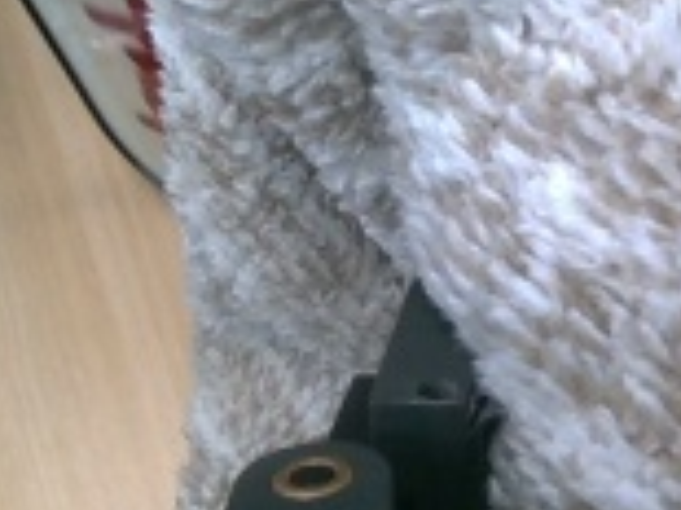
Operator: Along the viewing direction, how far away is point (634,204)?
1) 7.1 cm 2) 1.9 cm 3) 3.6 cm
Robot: 1
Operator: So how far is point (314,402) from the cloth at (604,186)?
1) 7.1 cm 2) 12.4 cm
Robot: 1
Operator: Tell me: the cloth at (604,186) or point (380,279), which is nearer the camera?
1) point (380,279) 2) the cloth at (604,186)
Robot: 2
